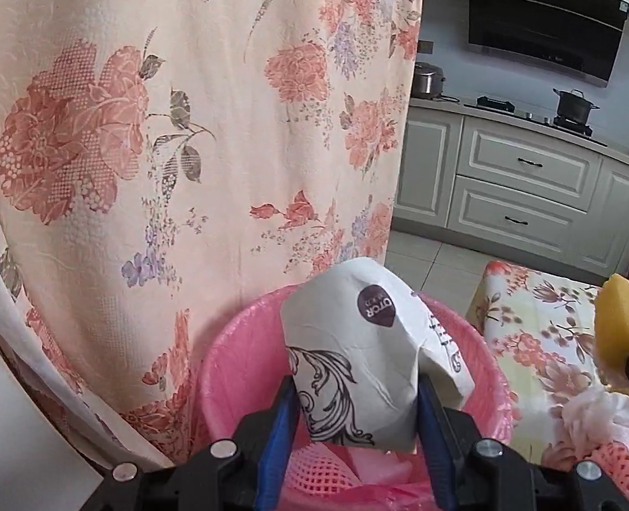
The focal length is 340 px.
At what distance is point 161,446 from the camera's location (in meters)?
0.211

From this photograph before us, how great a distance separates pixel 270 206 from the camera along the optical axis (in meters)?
0.357

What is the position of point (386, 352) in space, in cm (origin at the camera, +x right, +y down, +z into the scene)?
(2.2, 3.0, 10.2)

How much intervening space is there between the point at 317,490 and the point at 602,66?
7.634ft

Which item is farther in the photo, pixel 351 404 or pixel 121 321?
pixel 121 321

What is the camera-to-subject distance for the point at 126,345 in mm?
184

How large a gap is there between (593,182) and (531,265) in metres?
0.598

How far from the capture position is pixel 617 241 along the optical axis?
128.3 cm

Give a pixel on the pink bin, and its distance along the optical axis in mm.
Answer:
(247, 357), 313 mm

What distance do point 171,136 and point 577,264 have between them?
1964mm

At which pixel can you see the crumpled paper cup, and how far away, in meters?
(359, 357), 0.102 meters

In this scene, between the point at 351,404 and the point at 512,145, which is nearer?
the point at 351,404

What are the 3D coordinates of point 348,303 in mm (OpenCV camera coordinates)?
(11, 15, 109)

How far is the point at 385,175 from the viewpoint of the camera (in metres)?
0.633

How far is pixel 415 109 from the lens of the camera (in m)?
1.608

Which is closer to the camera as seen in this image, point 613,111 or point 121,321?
point 121,321

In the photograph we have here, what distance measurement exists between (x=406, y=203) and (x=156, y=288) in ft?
5.918

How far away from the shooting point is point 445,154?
1633 millimetres

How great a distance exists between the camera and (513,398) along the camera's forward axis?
28.8 centimetres
